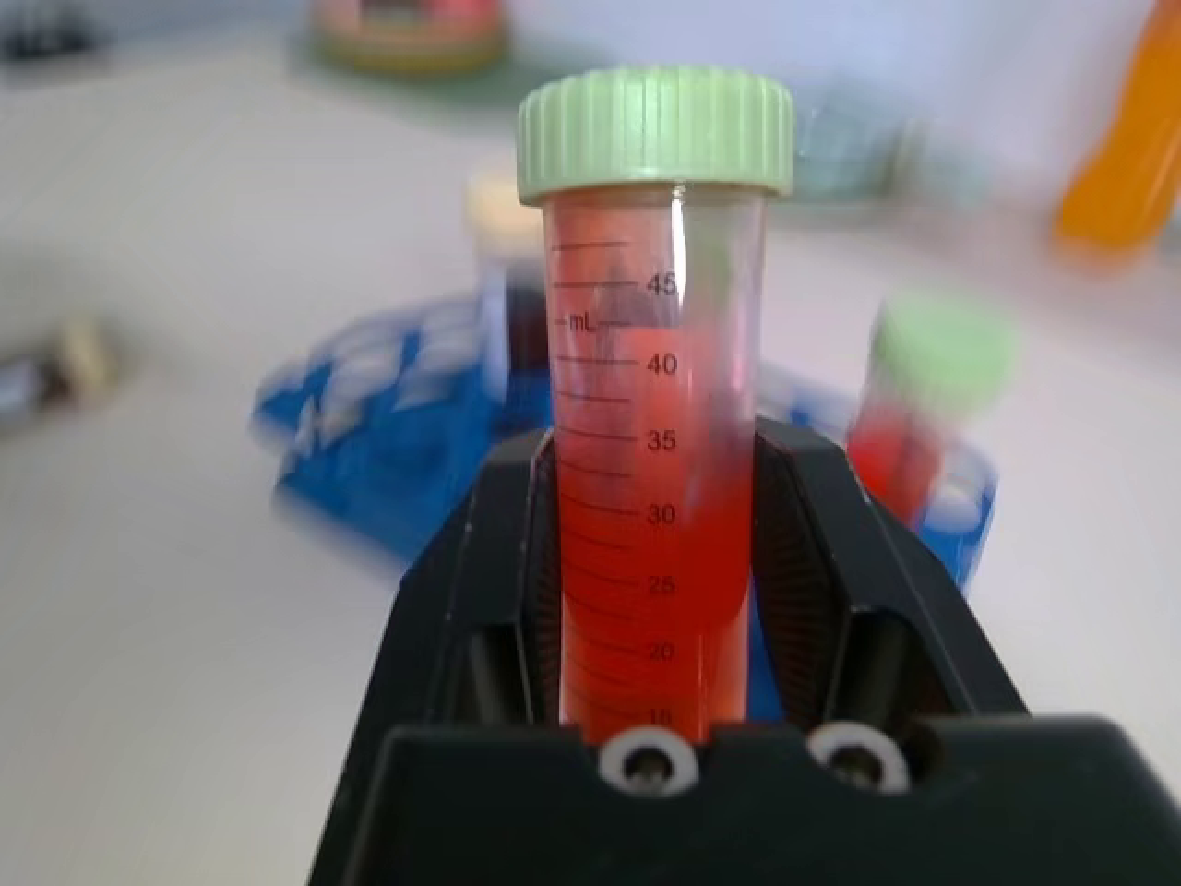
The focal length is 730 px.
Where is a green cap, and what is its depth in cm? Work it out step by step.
Location: (620, 124)
Opposite edges: (518, 138), (793, 126)
Size in pixels = sqrt((793 - 518)^2 + (138 - 126)^2) = 275 px
Real size ≈ 3.1 cm
Depth = focal length * real size / size in pixels = 730 * 3.1 / 275 = 8.2 cm
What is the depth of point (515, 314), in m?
0.268
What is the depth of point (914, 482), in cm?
22.1
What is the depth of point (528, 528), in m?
0.078
